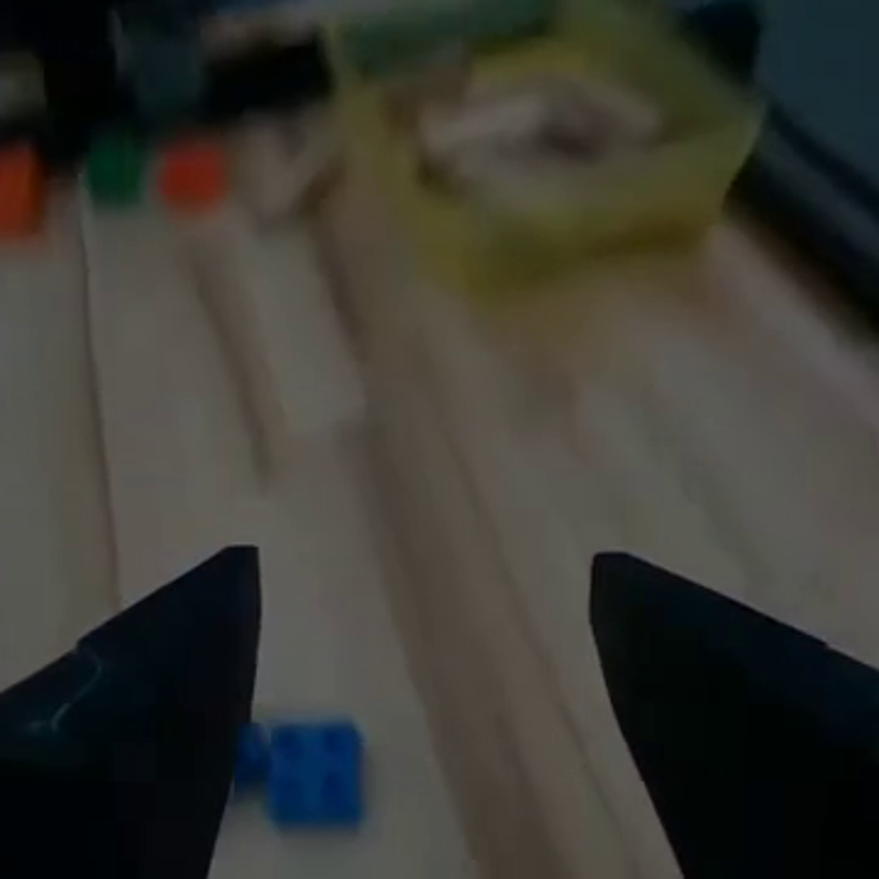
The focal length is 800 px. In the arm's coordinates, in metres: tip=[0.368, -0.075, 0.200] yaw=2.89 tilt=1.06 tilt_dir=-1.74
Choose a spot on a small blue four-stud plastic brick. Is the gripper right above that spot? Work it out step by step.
Small blue four-stud plastic brick: at (316, 748)
Going straight down, the gripper lands: below the image
Offset right in the image ≈ -0.054 m
Offset up in the image ≈ 0.041 m
Image right, in the arm's axes = (cos(yaw), sin(yaw)) = (cos(2.89), sin(2.89)) = (-0.969, 0.249)
Image up, in the arm's axes = (-sin(yaw), cos(yaw)) = (-0.249, -0.969)
Move = offset right * image right + offset up * image up = -0.054 * (-0.969, 0.249) + 0.041 * (-0.249, -0.969) = (0.042, -0.053) m
Target = tip + move = (0.368, -0.075) + (0.042, -0.053) = (0.410, -0.128) m
Length of the move = sqrt(0.042^2 + (-0.053)^2) = 0.068 m
Lined up (within 0.02 m)? 0.068 >= 0.02, so no
